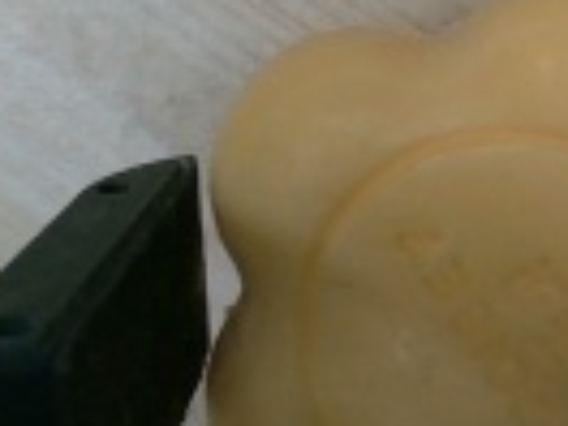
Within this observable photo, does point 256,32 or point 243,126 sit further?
point 256,32

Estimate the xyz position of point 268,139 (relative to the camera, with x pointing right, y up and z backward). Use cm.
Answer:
(-0.1, 0.6, -8.0)

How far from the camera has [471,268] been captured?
75 mm

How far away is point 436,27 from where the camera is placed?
0.115 meters

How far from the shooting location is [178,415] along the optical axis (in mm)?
90

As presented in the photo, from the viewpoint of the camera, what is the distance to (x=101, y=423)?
7.5 centimetres

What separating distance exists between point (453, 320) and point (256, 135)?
23 mm

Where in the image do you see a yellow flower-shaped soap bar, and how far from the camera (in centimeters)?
[518, 307], 7.5 centimeters

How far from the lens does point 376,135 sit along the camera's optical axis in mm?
77

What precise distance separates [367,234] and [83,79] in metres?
0.062

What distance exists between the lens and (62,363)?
6.9 centimetres

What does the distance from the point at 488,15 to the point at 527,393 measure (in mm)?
34

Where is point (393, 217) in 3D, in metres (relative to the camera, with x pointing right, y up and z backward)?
(0.009, 0.000, -0.076)

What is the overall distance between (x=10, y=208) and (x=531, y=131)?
82 mm

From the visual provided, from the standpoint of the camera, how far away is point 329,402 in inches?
3.82

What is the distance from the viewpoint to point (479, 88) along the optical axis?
7.4 cm

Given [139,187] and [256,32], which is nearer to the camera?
[139,187]
